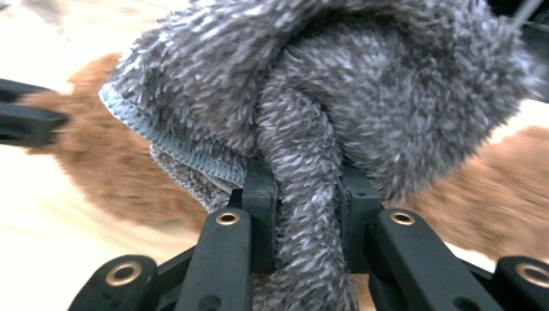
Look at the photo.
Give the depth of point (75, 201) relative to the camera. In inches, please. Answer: Around 9.4in.
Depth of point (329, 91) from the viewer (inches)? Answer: Close to 3.1in.
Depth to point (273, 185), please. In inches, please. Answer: I'd say 3.2in.
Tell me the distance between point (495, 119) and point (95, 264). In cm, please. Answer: Best guess: 25.5cm.
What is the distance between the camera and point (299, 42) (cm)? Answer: About 7.8cm.
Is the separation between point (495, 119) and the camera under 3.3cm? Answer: No.
